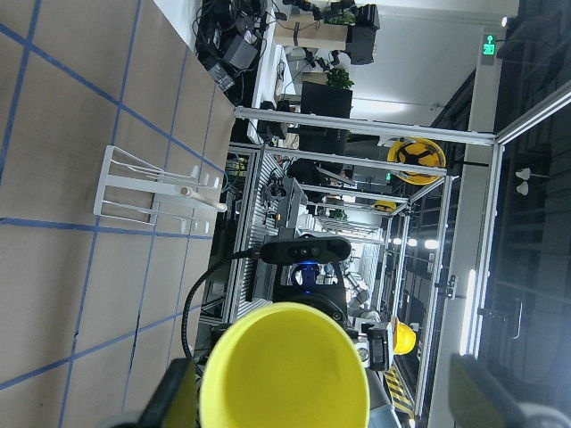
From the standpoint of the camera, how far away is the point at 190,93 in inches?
43.19

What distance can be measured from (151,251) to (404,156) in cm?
148.8

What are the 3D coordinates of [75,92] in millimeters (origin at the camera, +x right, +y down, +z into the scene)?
(-339, -197, 659)

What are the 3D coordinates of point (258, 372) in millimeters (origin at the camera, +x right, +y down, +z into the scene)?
(-15, 77, 203)

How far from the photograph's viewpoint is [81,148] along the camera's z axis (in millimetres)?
695

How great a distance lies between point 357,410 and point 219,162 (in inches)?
50.78

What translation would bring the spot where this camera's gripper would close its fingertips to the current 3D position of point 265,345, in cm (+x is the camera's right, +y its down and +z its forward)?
(-2.4, 0.7, 4.5)

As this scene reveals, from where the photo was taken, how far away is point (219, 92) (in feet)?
4.316

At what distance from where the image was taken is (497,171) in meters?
1.363

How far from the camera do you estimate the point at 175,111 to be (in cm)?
102.4

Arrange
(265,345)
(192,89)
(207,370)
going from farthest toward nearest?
(192,89), (265,345), (207,370)

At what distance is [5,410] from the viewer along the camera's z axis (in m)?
0.608

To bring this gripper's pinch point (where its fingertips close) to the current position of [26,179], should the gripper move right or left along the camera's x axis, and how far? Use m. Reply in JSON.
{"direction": "left", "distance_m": 0.384}

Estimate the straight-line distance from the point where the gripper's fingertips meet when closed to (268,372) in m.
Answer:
0.053

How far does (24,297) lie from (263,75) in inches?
70.23

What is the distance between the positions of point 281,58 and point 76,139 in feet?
6.742

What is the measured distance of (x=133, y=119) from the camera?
2.751 feet

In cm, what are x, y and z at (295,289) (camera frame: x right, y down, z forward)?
(0.7, 7.0, 39.3)

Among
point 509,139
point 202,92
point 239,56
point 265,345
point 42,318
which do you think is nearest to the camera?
point 265,345

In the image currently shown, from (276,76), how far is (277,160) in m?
0.494

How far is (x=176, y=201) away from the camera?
0.995 metres

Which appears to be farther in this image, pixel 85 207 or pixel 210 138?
pixel 210 138

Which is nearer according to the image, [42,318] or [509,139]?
[42,318]

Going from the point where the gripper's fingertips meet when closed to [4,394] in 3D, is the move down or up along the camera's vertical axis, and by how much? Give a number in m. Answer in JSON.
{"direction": "down", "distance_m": 0.206}

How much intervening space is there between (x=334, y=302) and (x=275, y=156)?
2058 millimetres

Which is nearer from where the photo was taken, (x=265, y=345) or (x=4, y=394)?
(x=265, y=345)

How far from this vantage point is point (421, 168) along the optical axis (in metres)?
1.969
